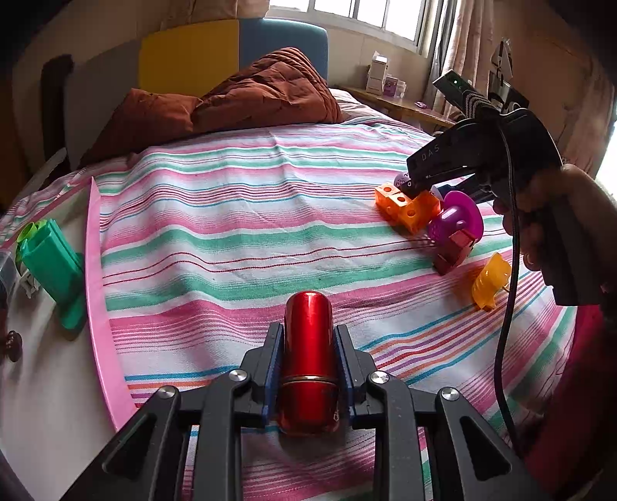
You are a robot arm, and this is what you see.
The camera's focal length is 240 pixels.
- Straight-line distance, the spot at (x=131, y=326) to the red metal cylinder @ (x=309, y=339)?
[a] 16.1cm [b] 10.6cm
- [b]
- Range to the spot at (x=476, y=140)?
[a] 46.3cm [b] 18.2cm [c] 11.4cm [d] 29.0cm
- [c]
- How far back from the lens is the red metal cylinder @ (x=309, y=339)?
[a] 21.8cm [b] 10.0cm [c] 47.4cm
- [b]
